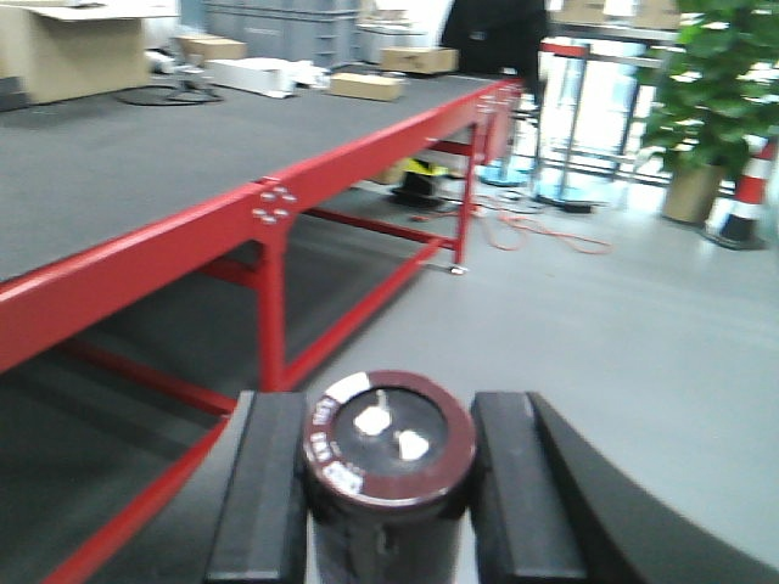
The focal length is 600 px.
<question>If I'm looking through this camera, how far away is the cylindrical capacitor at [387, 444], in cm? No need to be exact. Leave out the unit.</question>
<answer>10</answer>
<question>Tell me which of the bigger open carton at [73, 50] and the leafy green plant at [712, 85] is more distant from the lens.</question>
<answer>leafy green plant</answer>
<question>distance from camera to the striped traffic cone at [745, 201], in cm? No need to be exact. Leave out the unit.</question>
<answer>276</answer>
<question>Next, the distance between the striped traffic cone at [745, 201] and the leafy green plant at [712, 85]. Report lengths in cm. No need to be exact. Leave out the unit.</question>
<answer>54</answer>
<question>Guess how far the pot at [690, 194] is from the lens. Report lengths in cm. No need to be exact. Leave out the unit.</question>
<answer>297</answer>
